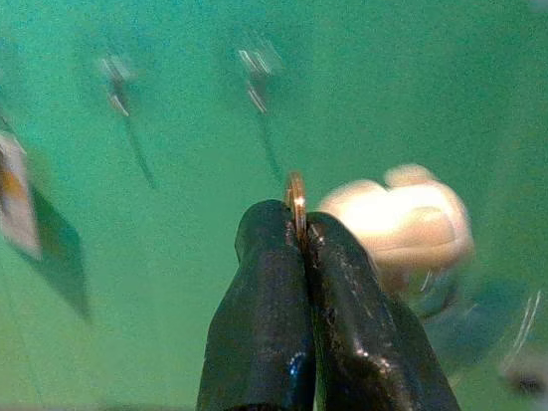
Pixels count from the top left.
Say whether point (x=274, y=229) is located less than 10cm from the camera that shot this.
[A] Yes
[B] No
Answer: [A]
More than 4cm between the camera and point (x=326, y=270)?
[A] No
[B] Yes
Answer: [B]
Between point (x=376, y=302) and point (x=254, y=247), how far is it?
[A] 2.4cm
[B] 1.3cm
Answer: [A]
